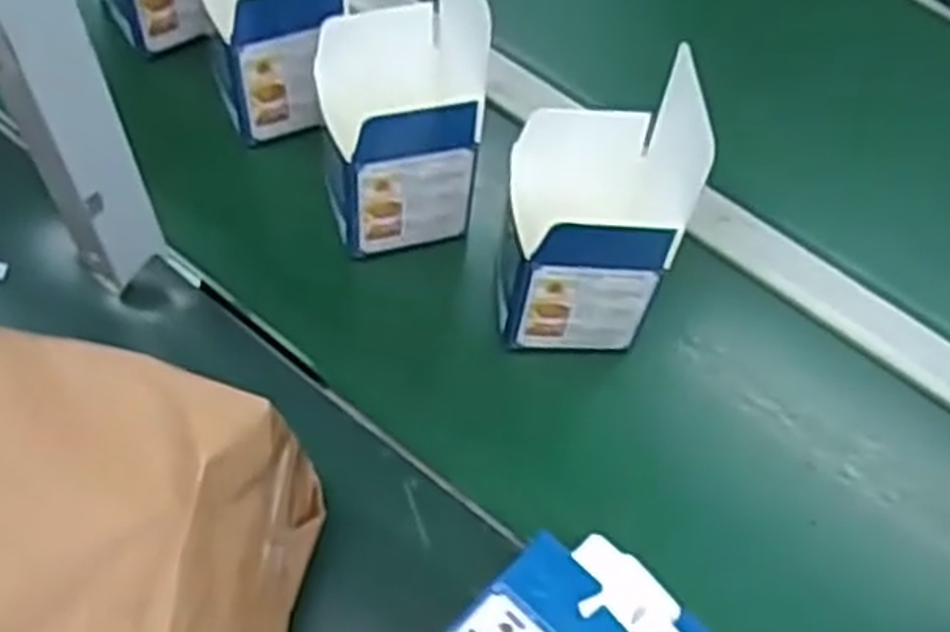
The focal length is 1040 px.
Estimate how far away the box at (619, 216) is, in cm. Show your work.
Endpoints: (684, 43), (509, 346)
Real size ≈ 20.3 cm
Size in the image = √((684 − 509)² + (346 − 43)²) = 350 px
Distance from the camera = focal length × real size ÷ size in the image = 1040 × 20.3 ÷ 350 = 60.3 cm
